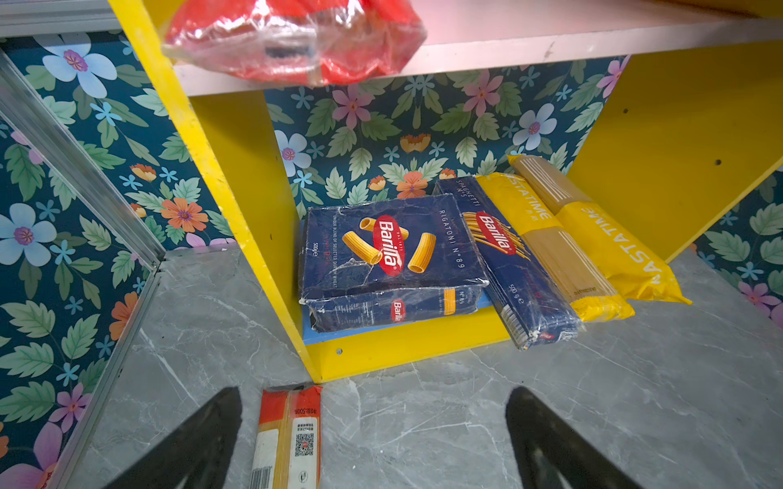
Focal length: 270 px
In the gripper's forward direction, the gap from the tips to the narrow Barilla spaghetti box at x=508, y=263 measures 0.221 m.
In the left-right direction, the narrow Barilla spaghetti box at x=508, y=263 is displaced from the claw by 0.163 m right.
The wide Barilla rigatoni box at x=390, y=253 appears at a camera distance of 0.313 m.
The lateral correction needed for the wide Barilla rigatoni box at x=390, y=253 is to the right.
